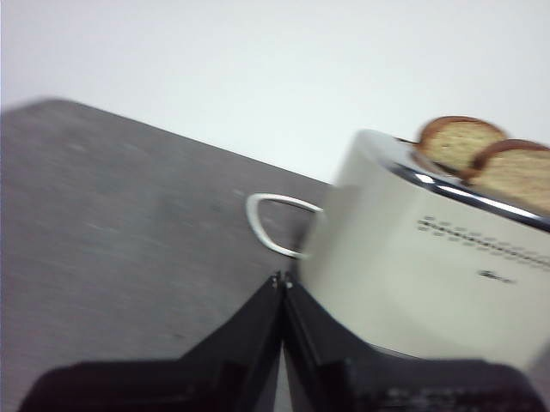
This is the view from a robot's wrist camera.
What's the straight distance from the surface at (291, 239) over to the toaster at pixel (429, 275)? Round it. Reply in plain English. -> They're about 24 cm apart.
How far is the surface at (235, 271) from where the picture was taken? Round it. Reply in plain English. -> I'd say 42 cm.
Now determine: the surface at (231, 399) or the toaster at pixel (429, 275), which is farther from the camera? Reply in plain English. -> It's the toaster at pixel (429, 275).
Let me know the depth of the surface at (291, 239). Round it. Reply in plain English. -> Maybe 53 cm.
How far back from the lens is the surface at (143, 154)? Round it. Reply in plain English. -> Estimated at 61 cm.
